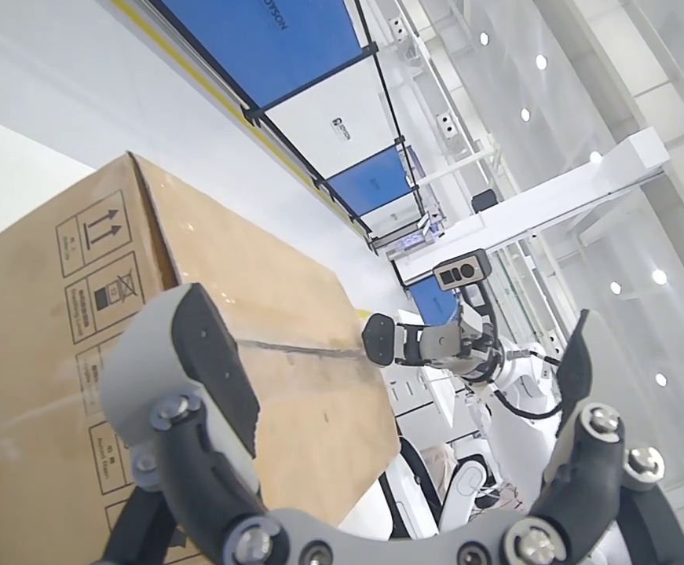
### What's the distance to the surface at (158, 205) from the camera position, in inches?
Looks like 8.6 inches.

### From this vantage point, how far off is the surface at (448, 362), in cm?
40.9 centimeters.

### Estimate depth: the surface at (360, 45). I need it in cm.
Close to 278.3 centimeters.

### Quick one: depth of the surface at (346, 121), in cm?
The camera is 355.5 centimeters from the surface at (346, 121).

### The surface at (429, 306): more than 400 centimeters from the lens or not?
yep

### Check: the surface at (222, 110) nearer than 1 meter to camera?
nope

